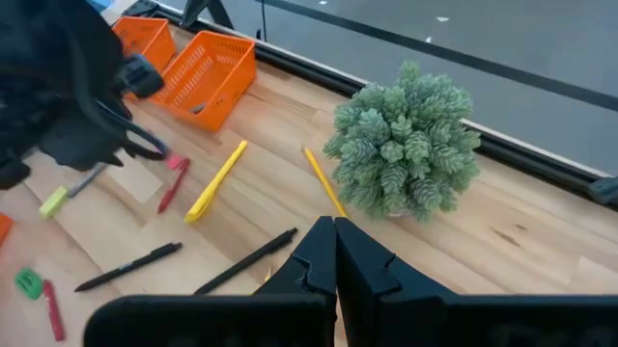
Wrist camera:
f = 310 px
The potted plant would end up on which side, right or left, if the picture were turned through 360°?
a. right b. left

a

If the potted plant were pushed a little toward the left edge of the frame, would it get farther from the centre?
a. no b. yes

a

